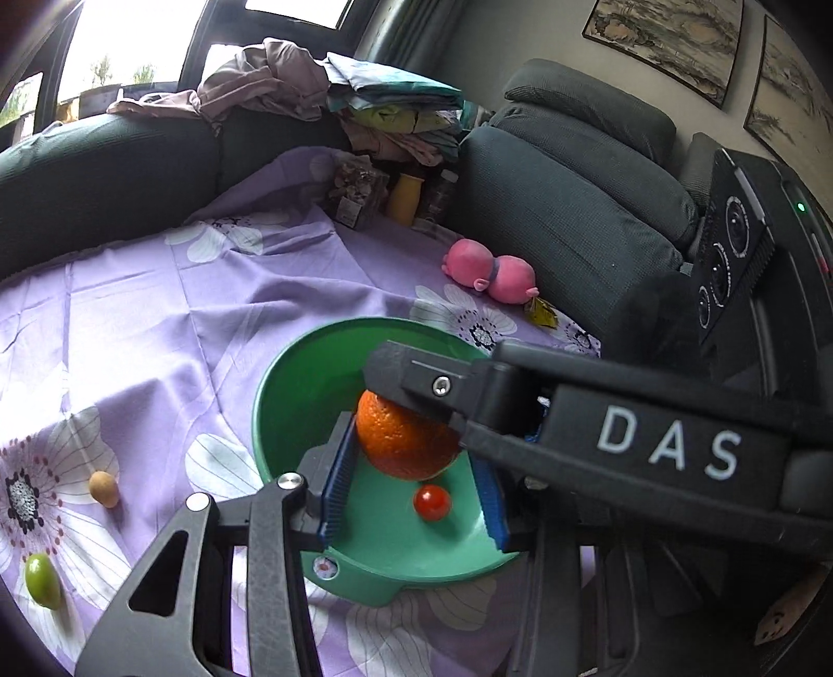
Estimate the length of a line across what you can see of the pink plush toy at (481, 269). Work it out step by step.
Actual span ≈ 17.8 cm
Edge pixels: (445, 255), (538, 291)
Apparent span = √((538 - 445)² + (291 - 255)²) = 100 px
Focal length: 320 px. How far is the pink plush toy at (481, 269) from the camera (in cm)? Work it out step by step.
Depth = focal length · actual span / apparent span = 320 · 17.8 / 100 = 57.0 cm
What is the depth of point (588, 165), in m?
0.668
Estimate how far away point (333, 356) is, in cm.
24.5
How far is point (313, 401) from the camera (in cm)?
24.2
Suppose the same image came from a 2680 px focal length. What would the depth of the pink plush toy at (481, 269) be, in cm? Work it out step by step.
Depth = focal length · actual span / apparent span = 2680 · 17.8 / 100 = 477.0 cm
